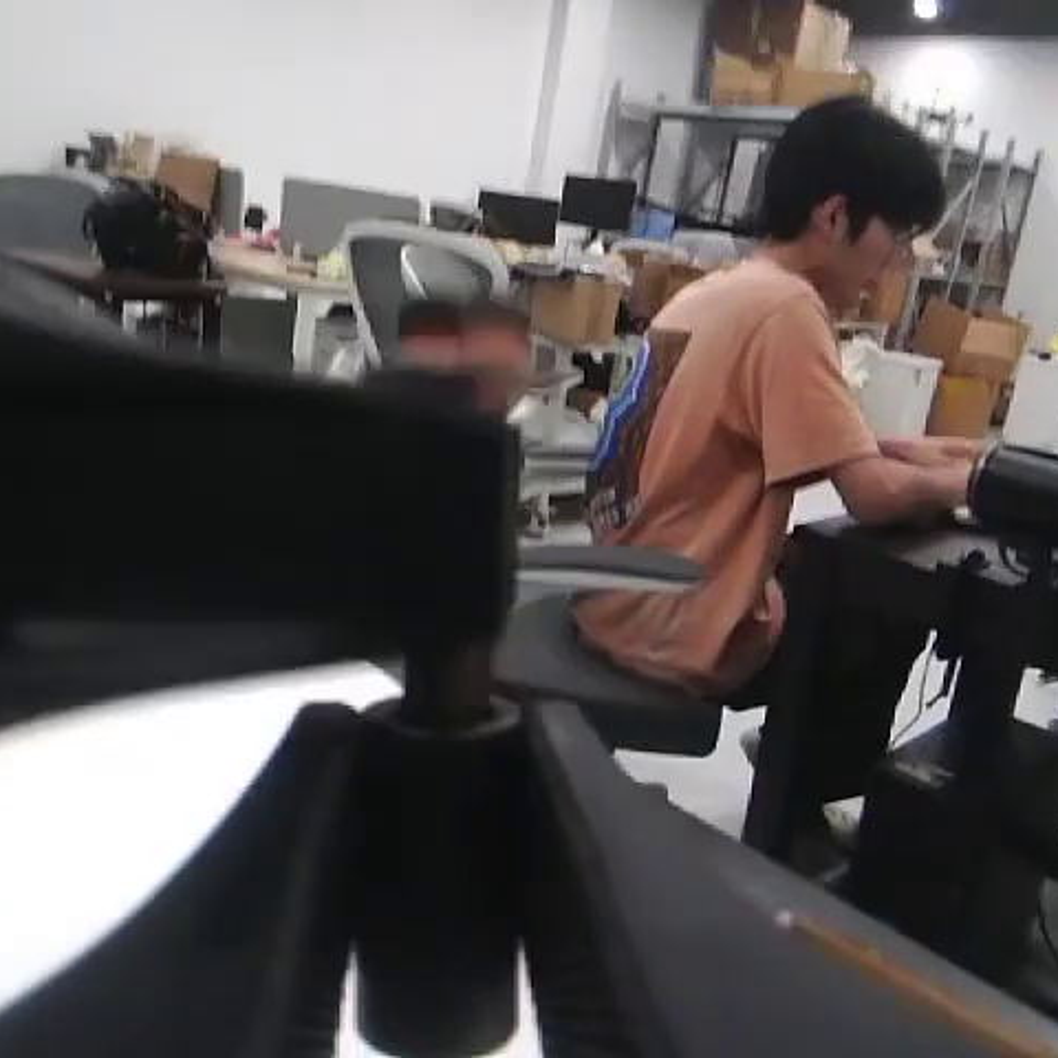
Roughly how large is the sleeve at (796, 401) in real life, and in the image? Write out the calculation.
Actual size ≈ 20.8 cm
Edge pixels: (764, 319), (826, 475)
Size in the image = √((826 − 764)² + (475 − 319)²) = 168 px
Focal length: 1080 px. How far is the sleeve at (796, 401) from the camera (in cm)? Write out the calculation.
Depth = focal length × actual size ÷ size in the image = 1080 × 20.8 ÷ 168 = 133.7 cm
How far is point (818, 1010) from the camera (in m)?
0.065
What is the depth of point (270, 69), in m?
4.253
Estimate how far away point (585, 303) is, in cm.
341.4
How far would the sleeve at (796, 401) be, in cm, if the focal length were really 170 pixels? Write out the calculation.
Depth = focal length × actual size ÷ size in the image = 170 × 20.8 ÷ 168 = 21.0 cm
